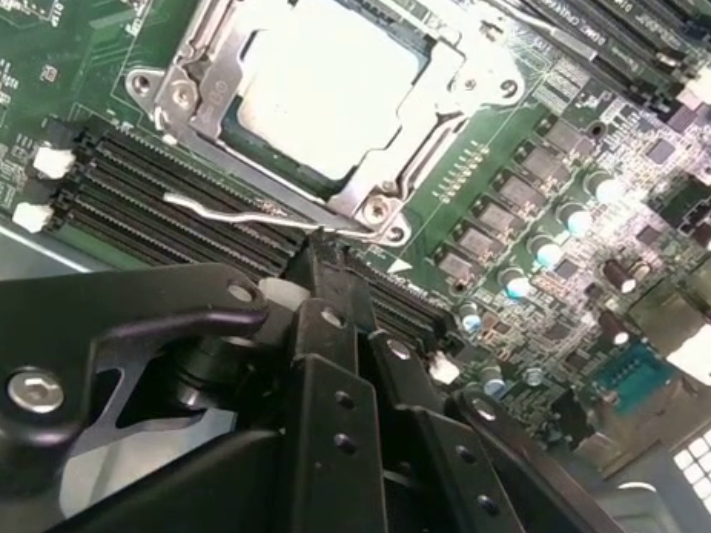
I'm curious how wide the cpu is.
Options: 0.9in | 1.8in
1.8in
Checking: how far is the thin silver lever at (255,217) from the cpu at (327,80)?
Options: 0.9in | 1.4in | 2.9in | 2.0in
2.0in
Does the thin silver lever or the cover sit farther from the camera?
Options: the cover | the thin silver lever
the thin silver lever
